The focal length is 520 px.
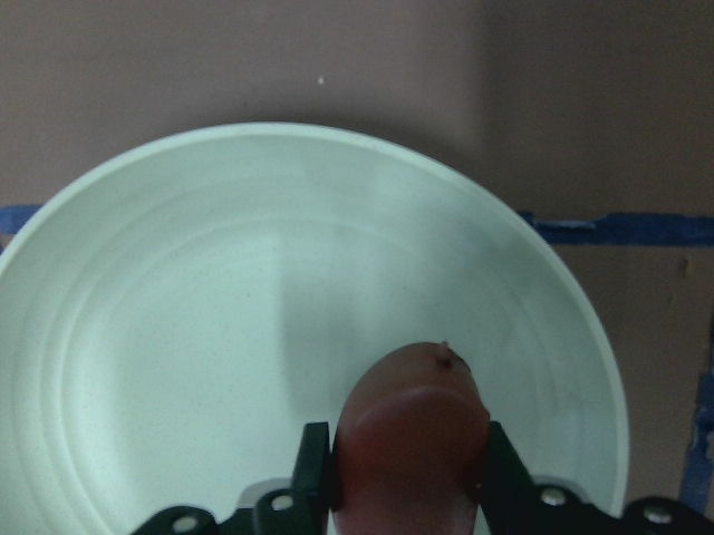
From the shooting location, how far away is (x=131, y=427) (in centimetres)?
17.4

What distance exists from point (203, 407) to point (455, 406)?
0.089 m

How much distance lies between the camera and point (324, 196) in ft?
0.489

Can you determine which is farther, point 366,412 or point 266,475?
point 266,475

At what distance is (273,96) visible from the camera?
0.510 feet

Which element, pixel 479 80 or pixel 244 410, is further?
pixel 244 410

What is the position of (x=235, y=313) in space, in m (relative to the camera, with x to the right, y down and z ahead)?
(-0.039, 0.014, 0.165)

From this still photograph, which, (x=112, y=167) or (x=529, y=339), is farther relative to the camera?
(x=529, y=339)

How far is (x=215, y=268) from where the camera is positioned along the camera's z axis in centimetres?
16.0

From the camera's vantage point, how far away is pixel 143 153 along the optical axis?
0.135m

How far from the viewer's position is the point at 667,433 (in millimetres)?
174

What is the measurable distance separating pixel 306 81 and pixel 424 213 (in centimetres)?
5.3

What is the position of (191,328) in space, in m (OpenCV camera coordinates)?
(-0.054, 0.019, 0.166)

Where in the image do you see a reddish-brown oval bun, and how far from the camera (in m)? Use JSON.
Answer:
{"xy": [409, 436], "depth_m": 0.126}

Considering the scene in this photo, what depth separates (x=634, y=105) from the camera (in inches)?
5.94

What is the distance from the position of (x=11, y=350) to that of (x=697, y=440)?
0.222 meters

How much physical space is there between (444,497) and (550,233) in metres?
0.087

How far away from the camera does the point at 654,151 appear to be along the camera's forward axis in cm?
15.3
